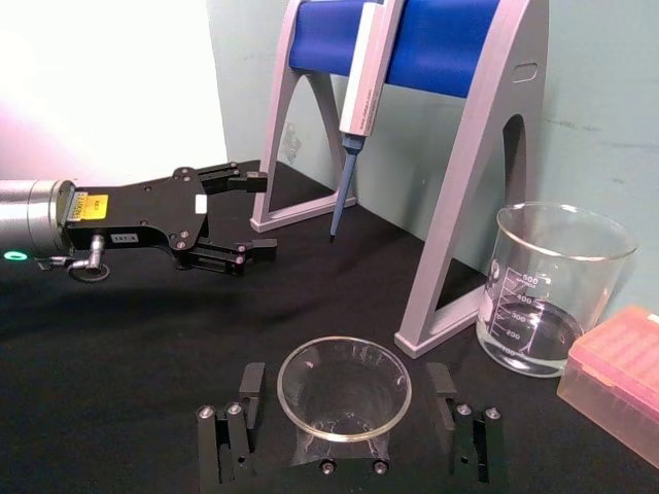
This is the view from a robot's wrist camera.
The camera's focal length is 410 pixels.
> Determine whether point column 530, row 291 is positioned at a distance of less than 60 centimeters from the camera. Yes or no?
yes
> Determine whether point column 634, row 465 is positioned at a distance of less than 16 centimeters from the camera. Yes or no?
no
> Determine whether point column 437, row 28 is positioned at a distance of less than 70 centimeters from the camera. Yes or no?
yes
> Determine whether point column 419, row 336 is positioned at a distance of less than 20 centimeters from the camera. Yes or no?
no
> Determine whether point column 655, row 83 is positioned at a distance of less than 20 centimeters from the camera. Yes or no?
no
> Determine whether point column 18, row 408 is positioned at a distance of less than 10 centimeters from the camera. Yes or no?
no
